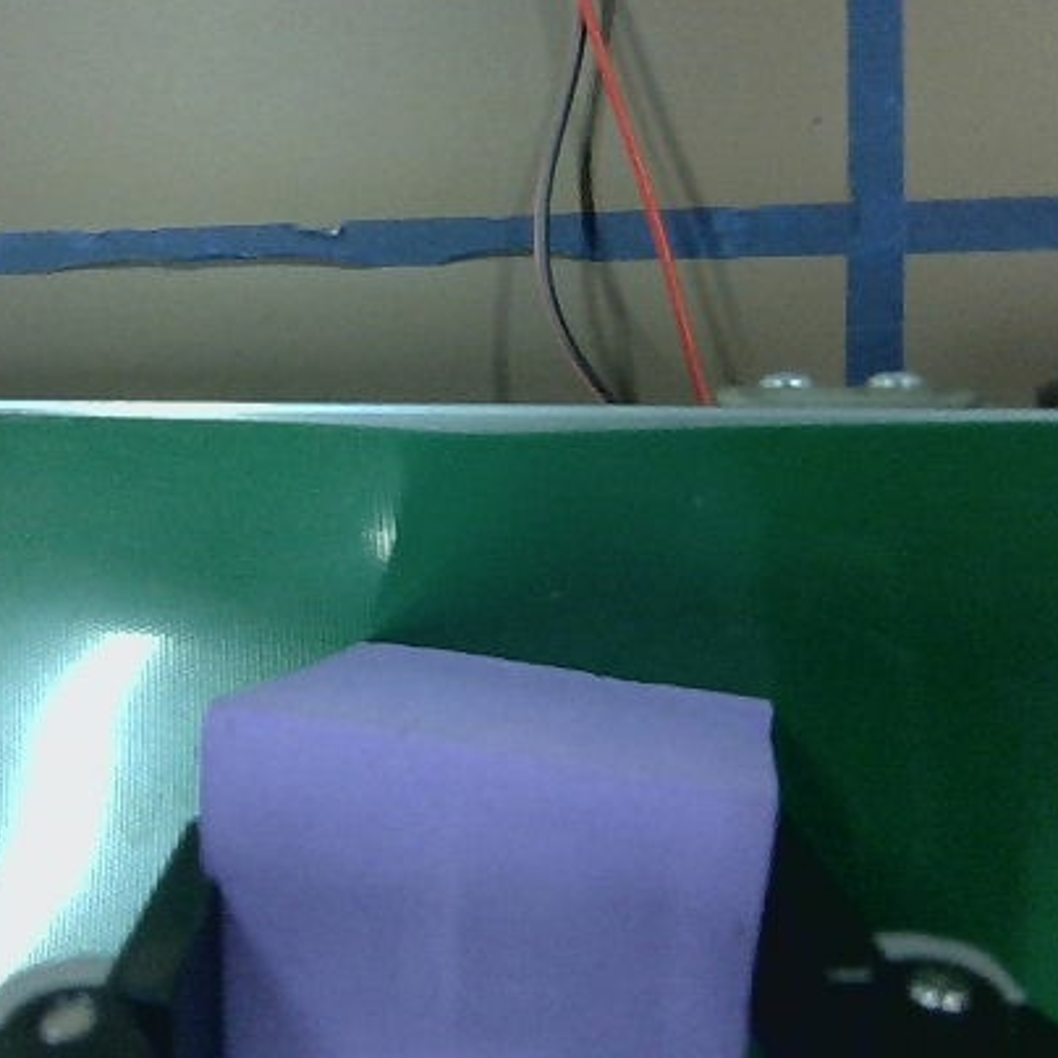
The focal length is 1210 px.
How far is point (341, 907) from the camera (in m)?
0.13
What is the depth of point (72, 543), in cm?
19.0
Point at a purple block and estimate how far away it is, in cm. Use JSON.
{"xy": [472, 855], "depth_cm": 12.7}
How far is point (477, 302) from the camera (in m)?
0.24
